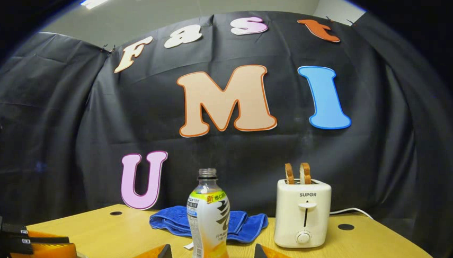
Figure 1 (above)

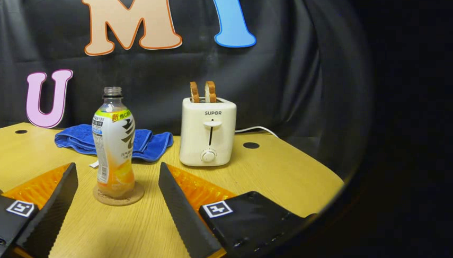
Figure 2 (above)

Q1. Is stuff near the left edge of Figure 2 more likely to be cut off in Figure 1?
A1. no

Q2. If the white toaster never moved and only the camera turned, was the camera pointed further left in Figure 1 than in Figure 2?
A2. yes

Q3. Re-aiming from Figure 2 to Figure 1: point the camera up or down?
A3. up

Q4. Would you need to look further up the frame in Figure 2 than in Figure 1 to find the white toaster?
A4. yes

